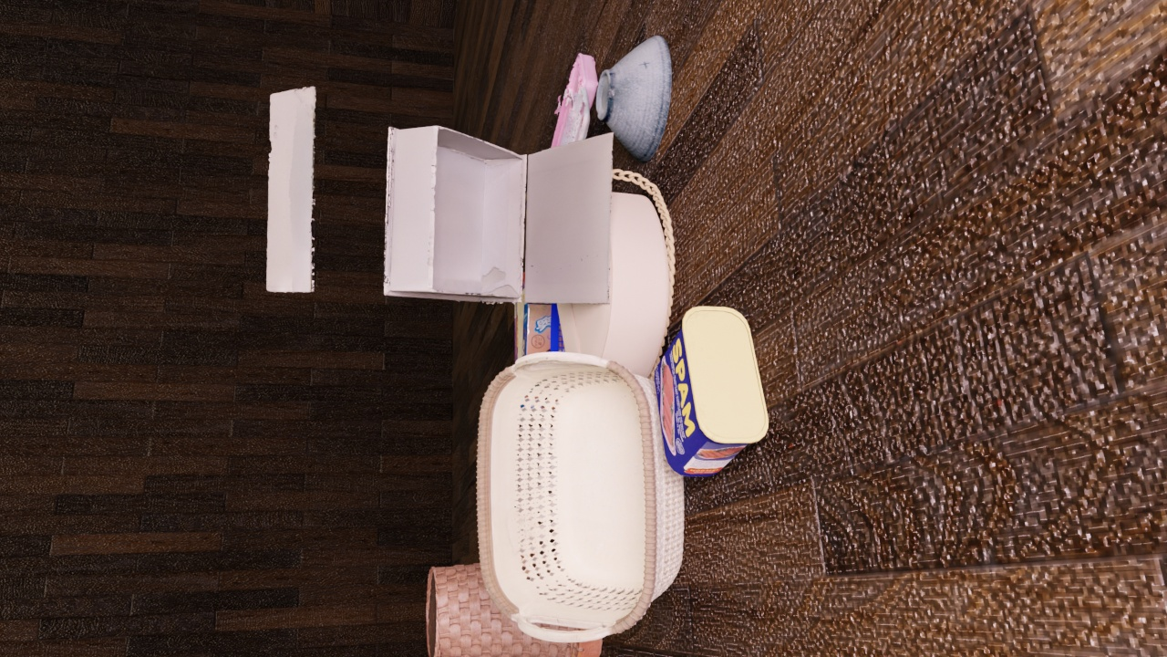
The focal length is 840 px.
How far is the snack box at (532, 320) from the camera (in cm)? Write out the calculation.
Edge pixels: (517, 301), (517, 360)
Real size ≈ 9.3 cm
Size in pixels = 360 − 301 = 59 px
Distance from the camera = focal length × real size / size in pixels = 840 × 9.3 / 59 = 132.4 cm
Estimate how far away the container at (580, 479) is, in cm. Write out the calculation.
Edge pixels: (580, 354), (580, 642)
Real size ≈ 26.8 cm
Size in pixels = 642 − 354 = 288 px
Distance from the camera = focal length × real size / size in pixels = 840 × 26.8 / 288 = 78.2 cm
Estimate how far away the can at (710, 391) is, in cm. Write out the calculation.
Edge pixels: (696, 306), (721, 470)
Real size ≈ 13.6 cm
Size in pixels = √((721 − 696)² + (470 − 306)²) = 166 px
Distance from the camera = focal length × real size / size in pixels = 840 × 13.6 / 166 = 68.8 cm
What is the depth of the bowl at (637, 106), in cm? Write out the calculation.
Edge pixels: (658, 35), (637, 159)
Real size ≈ 14.0 cm
Size in pixels = √((658 − 637)² + (159 − 35)²) = 126 px
Distance from the camera = focal length × real size / size in pixels = 840 × 14.0 / 126 = 93.3 cm
